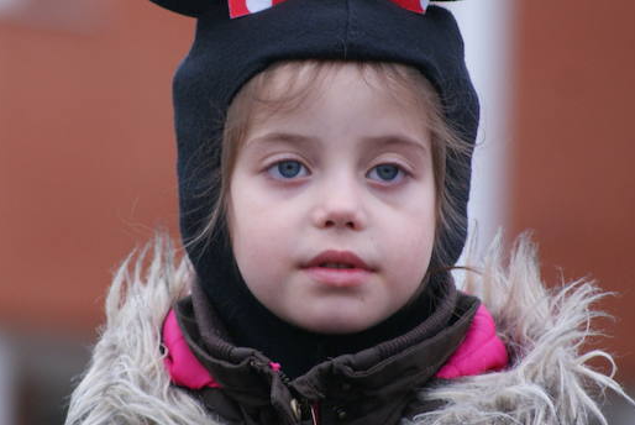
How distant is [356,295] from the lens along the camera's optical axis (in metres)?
4.55

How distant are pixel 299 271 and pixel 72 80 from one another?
13082 mm

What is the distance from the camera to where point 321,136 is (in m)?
4.56

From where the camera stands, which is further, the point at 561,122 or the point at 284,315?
the point at 561,122

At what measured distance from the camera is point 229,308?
4792mm

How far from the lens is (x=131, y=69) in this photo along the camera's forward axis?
17.9 m

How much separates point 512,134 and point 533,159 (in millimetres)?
634

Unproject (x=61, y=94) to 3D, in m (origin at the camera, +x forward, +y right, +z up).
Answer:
(17.46, -1.30, 0.60)

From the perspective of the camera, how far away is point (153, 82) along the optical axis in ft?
59.1

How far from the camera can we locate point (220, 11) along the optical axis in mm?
4826

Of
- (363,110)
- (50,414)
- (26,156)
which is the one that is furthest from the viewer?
(50,414)

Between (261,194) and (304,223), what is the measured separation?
4.0 inches

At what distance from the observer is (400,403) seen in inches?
181

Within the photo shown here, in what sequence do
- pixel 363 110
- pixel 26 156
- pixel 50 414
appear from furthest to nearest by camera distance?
pixel 50 414 > pixel 26 156 > pixel 363 110

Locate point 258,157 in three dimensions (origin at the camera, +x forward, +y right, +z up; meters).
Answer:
(4.63, -0.08, 0.07)

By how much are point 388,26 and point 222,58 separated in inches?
9.3

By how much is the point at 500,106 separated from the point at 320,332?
8495 millimetres

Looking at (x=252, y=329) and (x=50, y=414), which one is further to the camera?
(x=50, y=414)

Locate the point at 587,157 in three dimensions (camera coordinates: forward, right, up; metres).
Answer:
(19.18, 1.50, 0.31)

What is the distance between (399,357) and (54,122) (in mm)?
12946

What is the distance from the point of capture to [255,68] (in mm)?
4624

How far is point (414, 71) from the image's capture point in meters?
4.65
